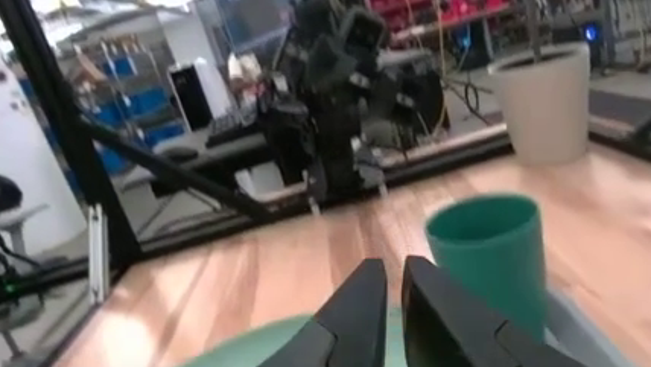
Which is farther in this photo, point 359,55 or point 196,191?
point 196,191

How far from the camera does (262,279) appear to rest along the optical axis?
1.961ft

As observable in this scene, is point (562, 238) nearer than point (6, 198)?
Yes

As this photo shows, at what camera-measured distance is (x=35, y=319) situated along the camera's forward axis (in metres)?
0.71

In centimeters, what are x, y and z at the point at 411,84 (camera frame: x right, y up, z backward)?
(10.5, 12.0, -59.8)

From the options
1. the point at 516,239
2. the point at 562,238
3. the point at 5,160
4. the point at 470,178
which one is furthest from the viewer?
the point at 5,160

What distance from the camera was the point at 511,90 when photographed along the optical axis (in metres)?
0.65

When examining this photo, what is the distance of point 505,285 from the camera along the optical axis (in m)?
0.30

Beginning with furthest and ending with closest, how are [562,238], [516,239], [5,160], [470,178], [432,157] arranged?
[5,160] → [432,157] → [470,178] → [562,238] → [516,239]

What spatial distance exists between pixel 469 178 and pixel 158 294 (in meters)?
0.46

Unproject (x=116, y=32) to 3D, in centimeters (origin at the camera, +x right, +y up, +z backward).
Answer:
(-175.0, 126.1, -423.4)

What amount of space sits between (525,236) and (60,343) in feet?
1.80

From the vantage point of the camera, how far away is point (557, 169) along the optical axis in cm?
64.4

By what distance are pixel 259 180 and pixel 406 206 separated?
0.73 m

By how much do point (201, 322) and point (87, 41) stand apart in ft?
14.19

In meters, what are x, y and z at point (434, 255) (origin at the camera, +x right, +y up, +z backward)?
(0.073, -0.048, -0.325)

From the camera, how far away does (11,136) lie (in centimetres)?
415.9

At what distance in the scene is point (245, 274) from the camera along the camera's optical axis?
628mm

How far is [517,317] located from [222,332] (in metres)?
0.31

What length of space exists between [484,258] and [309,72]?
334 millimetres

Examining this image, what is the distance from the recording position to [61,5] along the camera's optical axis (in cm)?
420.0

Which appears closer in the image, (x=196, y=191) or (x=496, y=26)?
(x=196, y=191)

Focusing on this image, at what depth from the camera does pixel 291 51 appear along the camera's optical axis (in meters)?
0.57
